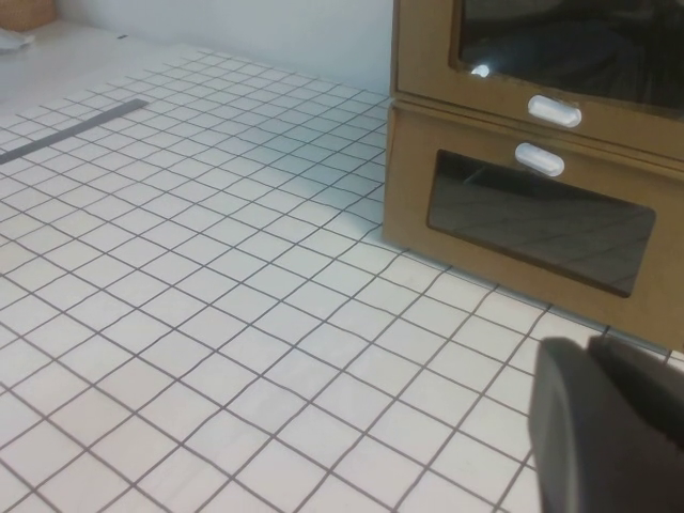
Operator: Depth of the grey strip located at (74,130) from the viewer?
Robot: About 34.5 inches
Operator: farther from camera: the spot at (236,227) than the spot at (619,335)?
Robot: Yes
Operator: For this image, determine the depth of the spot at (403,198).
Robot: About 23.0 inches
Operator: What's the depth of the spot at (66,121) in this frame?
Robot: About 35.8 inches
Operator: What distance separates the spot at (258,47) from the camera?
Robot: About 42.7 inches
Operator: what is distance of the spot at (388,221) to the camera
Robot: About 23.9 inches
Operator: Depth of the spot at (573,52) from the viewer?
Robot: About 17.0 inches
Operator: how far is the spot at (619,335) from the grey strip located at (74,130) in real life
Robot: About 28.3 inches
